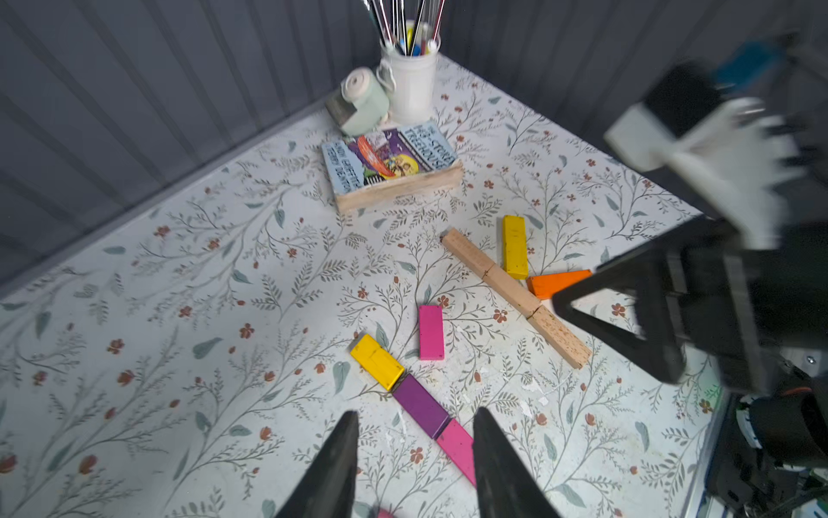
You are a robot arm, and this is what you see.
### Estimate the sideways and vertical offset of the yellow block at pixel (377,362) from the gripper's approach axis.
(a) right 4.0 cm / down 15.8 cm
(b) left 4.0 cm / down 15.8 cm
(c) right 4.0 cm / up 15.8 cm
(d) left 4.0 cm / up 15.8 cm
b

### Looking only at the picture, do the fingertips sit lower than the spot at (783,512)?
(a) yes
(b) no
b

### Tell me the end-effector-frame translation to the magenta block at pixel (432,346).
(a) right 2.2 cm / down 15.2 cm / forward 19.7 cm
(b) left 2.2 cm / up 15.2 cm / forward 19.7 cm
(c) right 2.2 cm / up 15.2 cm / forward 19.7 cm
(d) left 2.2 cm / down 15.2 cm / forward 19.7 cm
a

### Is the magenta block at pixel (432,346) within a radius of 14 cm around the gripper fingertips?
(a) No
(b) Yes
a

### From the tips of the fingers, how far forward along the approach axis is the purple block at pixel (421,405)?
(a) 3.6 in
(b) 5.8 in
b

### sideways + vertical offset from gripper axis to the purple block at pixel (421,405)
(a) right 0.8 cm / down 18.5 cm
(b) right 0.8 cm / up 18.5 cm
a

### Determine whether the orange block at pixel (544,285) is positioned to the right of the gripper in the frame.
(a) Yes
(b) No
a

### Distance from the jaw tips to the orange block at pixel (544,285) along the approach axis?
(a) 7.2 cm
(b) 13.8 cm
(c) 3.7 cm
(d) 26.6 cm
d

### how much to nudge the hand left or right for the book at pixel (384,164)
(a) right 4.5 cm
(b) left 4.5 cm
b

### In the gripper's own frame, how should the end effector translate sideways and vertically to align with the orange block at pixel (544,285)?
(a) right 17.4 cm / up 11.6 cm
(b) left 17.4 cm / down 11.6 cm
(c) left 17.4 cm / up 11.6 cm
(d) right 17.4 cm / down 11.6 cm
d

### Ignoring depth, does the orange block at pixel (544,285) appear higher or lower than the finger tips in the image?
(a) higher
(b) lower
a

